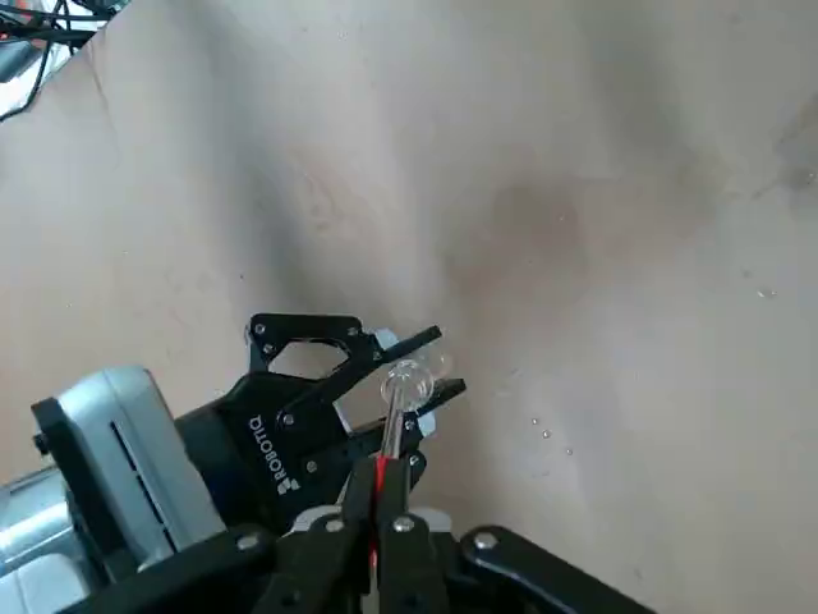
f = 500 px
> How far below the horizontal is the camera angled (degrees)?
61 degrees
